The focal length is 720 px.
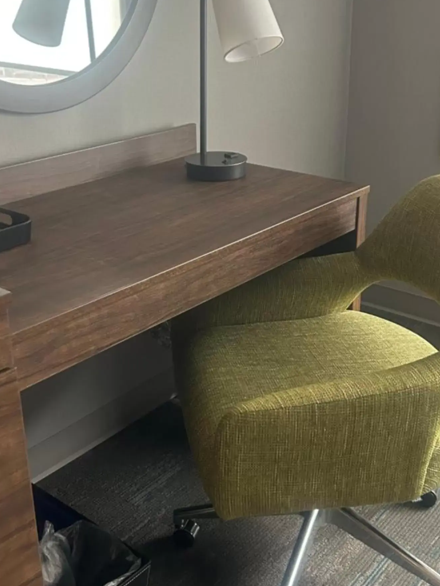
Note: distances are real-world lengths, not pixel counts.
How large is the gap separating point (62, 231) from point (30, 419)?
0.61 metres

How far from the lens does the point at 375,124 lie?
2524 millimetres

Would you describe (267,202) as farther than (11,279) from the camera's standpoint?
Yes

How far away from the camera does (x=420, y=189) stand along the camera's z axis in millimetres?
1597

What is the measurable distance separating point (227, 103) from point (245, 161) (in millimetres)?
343

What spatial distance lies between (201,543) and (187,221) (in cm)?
75

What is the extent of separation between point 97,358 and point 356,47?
142 centimetres

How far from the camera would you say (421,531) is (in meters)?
1.69

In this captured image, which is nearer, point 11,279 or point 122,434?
point 11,279

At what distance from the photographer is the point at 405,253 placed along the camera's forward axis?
1571 mm

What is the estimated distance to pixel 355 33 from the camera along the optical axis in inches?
96.8

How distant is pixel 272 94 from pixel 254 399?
127 cm

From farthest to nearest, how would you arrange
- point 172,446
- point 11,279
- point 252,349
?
point 172,446, point 252,349, point 11,279

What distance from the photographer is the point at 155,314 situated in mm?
1213

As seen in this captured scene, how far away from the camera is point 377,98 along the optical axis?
2490 millimetres

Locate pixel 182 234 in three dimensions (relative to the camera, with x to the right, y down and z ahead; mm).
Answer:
(-71, -112, 1367)

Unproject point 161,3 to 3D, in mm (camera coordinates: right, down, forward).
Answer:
(-144, -719, 1754)

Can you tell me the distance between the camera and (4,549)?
3.30 ft

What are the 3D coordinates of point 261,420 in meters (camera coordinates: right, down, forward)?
(0.07, 0.20, 1.16)

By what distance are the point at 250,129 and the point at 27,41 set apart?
813mm

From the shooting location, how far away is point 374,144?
255 cm

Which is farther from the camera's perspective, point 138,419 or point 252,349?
point 138,419

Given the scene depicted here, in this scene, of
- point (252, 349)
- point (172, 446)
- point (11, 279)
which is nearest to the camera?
point (11, 279)
